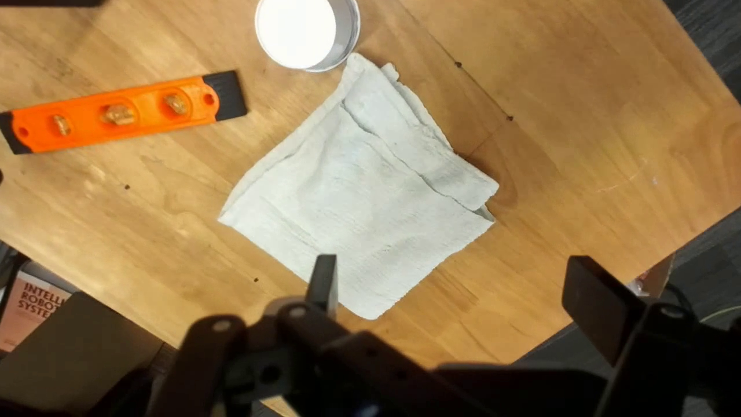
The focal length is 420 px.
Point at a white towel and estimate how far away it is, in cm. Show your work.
Location: (363, 191)
Edge pixels: (300, 276), (435, 123)
Apparent size = sqrt((435 - 300)^2 + (276 - 123)^2) = 204 px
Physical size: about 21.3 cm
Distance = focal length * physical size / apparent size = 420 * 21.3 / 204 = 43.9 cm
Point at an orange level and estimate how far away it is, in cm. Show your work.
Location: (160, 108)
Edge pixels: (118, 91), (126, 137)
Apparent size = sqrt((126 - 118)^2 + (137 - 91)^2) = 47 px
Physical size: about 4.0 cm
Distance = focal length * physical size / apparent size = 420 * 4.0 / 47 = 35.7 cm
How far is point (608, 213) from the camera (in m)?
0.418
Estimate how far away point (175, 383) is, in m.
0.087
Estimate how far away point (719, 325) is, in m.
1.664
